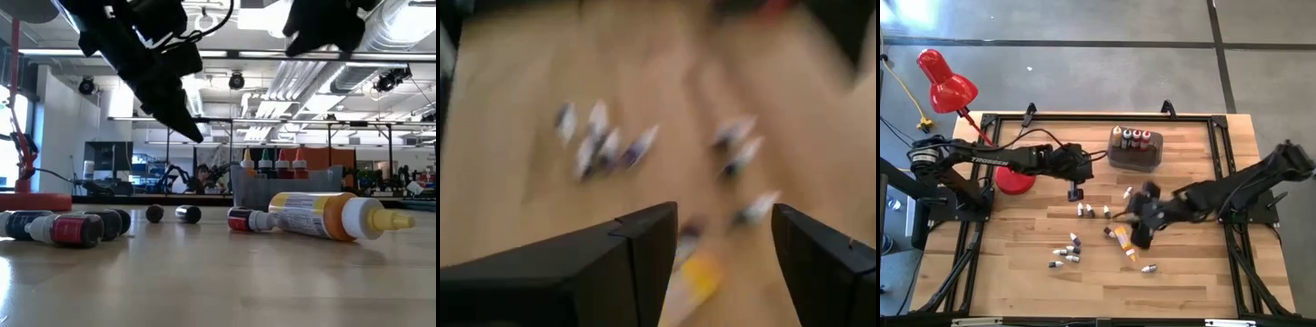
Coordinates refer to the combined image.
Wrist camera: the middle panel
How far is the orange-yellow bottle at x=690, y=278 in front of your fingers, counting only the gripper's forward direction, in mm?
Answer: 105 mm
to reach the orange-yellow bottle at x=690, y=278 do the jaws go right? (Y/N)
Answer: N
